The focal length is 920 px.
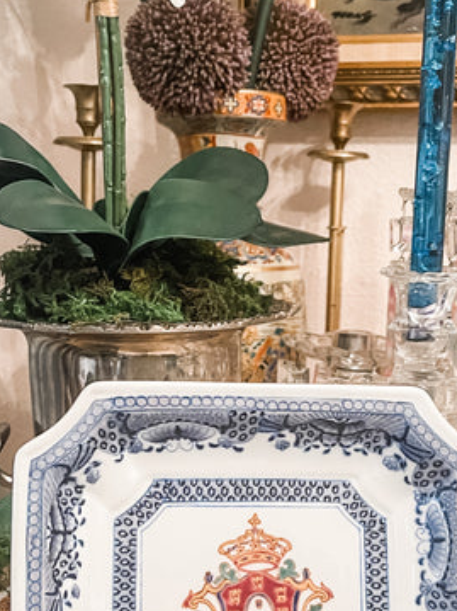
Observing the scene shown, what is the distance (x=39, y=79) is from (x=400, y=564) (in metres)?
0.64

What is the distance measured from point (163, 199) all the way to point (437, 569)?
281 millimetres

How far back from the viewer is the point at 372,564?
1.55 feet

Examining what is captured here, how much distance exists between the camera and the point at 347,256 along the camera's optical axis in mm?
1063

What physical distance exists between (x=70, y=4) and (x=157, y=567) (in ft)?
2.16

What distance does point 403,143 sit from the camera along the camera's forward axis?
1012 millimetres

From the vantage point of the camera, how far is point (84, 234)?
609 millimetres

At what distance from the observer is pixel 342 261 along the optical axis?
1051 millimetres

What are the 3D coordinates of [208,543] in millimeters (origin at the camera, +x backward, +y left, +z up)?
(-466, 11, -122)

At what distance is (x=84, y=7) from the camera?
96 centimetres

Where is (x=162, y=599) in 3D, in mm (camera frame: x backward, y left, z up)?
(-455, 34, -149)

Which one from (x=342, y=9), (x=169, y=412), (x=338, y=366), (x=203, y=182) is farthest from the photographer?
(x=342, y=9)

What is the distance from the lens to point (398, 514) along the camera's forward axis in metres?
0.48

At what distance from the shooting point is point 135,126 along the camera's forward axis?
3.38 ft

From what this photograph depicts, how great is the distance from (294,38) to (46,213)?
1.30ft

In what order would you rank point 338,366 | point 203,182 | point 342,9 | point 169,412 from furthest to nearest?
point 342,9, point 338,366, point 203,182, point 169,412

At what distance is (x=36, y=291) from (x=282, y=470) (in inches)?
8.4

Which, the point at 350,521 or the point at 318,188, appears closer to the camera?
the point at 350,521

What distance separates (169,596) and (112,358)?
0.59 feet

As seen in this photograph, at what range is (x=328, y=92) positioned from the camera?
2.89 feet

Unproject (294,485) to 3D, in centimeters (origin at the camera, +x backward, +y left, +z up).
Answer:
(-48, -4, -10)

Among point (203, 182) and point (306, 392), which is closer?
point (306, 392)
